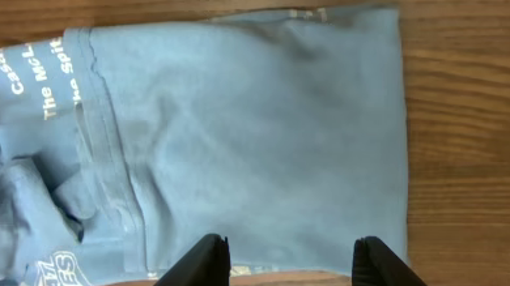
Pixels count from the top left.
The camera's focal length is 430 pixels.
1. Which way to the T-shirt near x=90, y=145 from the tool tip, left or right?
Left
2. How far should the end effector advance along its axis to be level with the T-shirt near x=90, y=145 in millimetres?
Approximately 160 mm
